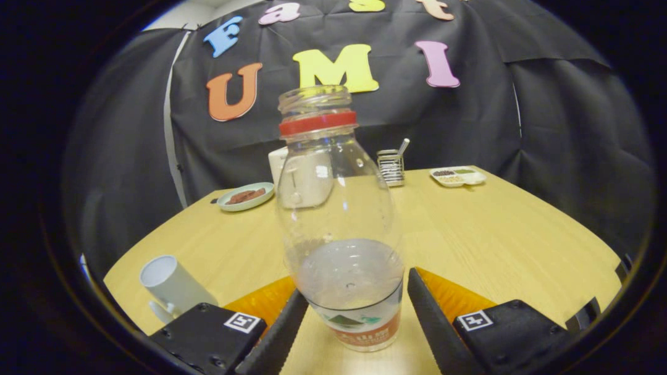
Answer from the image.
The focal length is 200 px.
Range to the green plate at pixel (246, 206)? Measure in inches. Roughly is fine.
Looks like 22 in.
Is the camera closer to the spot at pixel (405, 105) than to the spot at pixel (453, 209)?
no
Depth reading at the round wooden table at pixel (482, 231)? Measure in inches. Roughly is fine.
I'd estimate 11 in.
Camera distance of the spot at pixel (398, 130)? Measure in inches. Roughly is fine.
Around 29 in.
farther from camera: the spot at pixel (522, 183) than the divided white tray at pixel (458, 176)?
yes
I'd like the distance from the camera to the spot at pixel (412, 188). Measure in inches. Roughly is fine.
Close to 20 in.
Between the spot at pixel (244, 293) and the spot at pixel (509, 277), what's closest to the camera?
The spot at pixel (509, 277).
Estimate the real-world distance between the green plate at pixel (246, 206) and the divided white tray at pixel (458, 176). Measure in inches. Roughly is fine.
It comes to 24 in.
